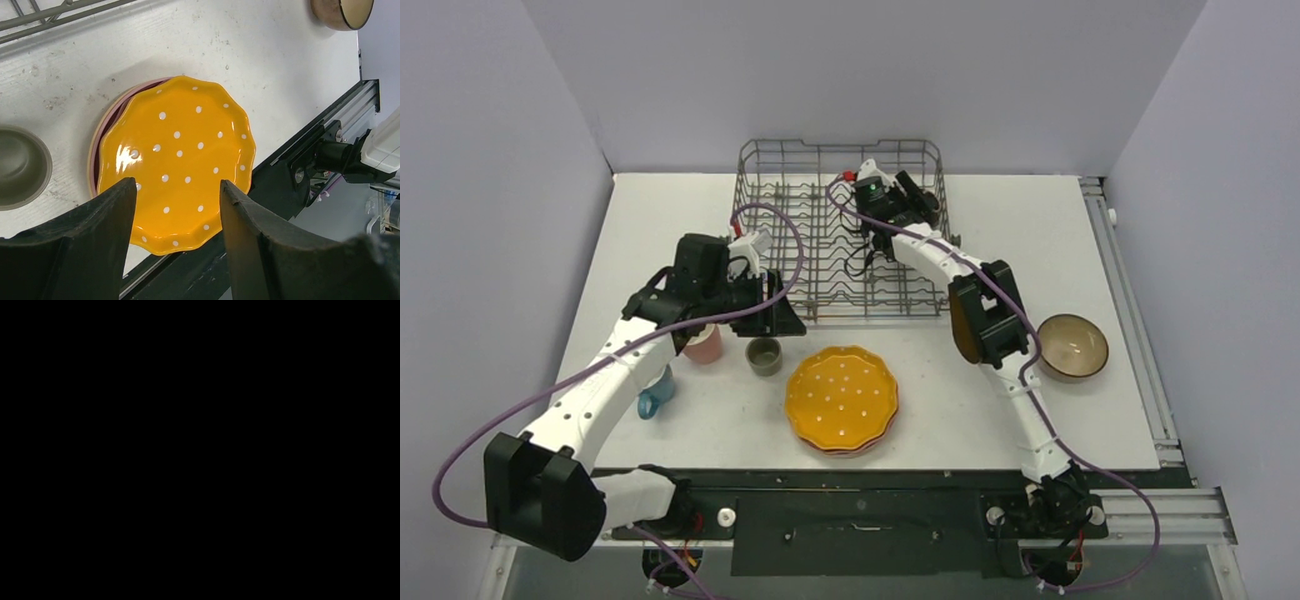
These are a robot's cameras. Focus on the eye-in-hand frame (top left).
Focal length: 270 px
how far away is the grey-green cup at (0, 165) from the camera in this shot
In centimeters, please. Roughly 23.1 centimeters from the viewpoint.
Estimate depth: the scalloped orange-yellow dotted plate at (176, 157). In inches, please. 11.8 inches from the camera.
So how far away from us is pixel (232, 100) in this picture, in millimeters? Close to 313 millimeters.
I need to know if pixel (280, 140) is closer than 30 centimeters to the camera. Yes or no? No.
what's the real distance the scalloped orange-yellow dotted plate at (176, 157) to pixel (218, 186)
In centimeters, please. About 7.4 centimeters.
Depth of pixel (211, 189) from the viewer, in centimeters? Approximately 33.6 centimeters.
